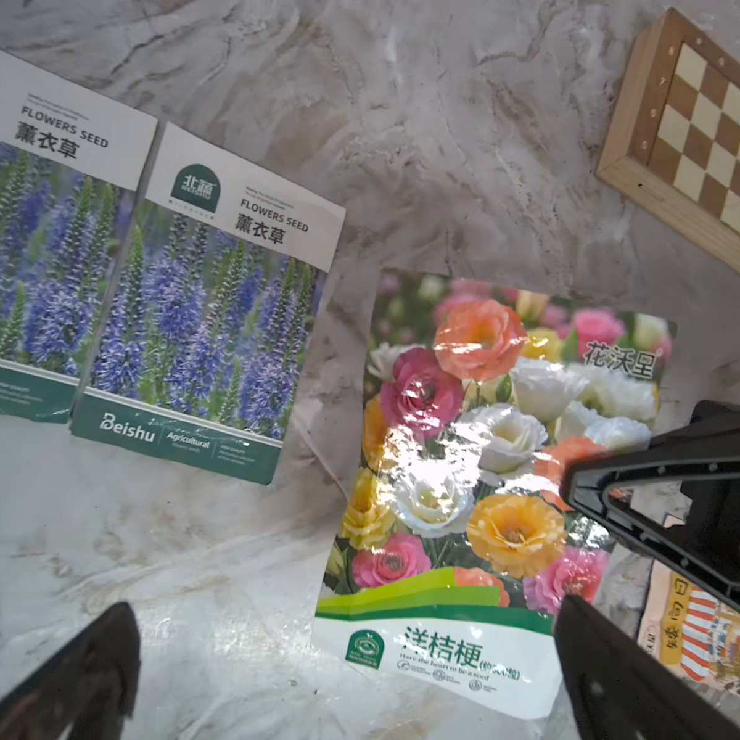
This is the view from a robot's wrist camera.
Is it false that the mixed-flower packet near (510, 381) sits right of the photo's centre? Answer: no
If the photo were rotated a quarter turn clockwise, would the wooden chessboard near (711, 152) end up nearer the bottom or top? Answer: bottom
Cutting the print down the middle and keeping only the right piece, would you still have most of the wooden chessboard near (711, 152)? Answer: yes
